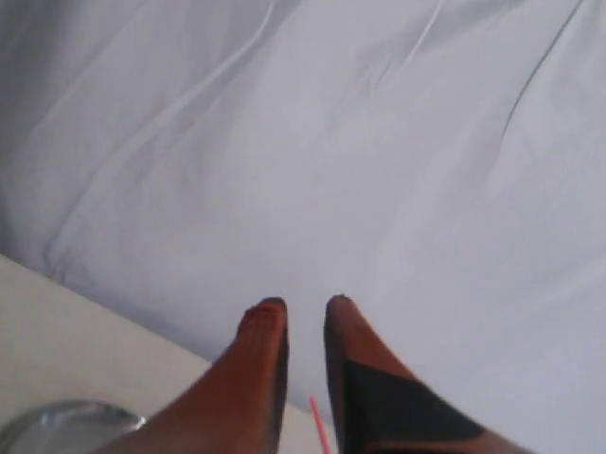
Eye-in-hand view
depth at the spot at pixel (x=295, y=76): 65 cm
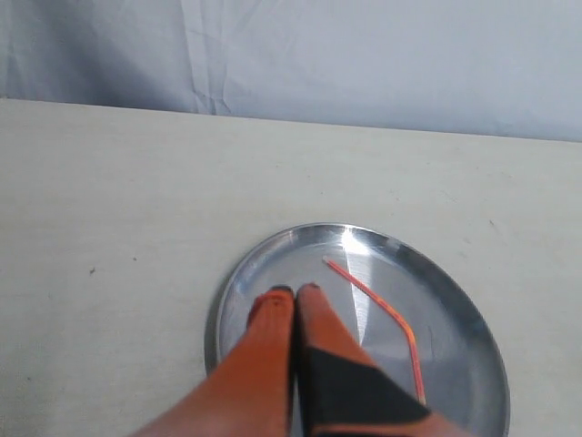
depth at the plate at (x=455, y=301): 45 cm
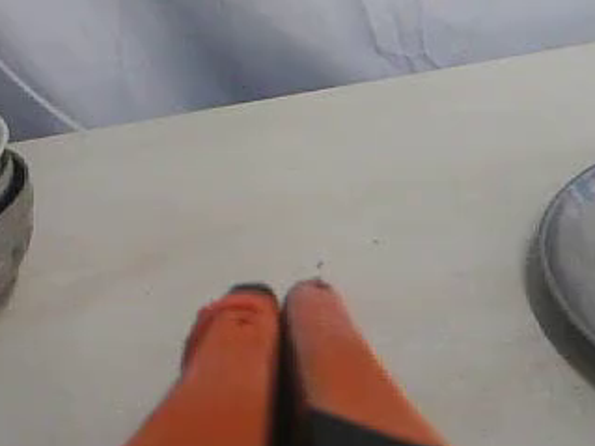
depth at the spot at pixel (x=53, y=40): 72 cm
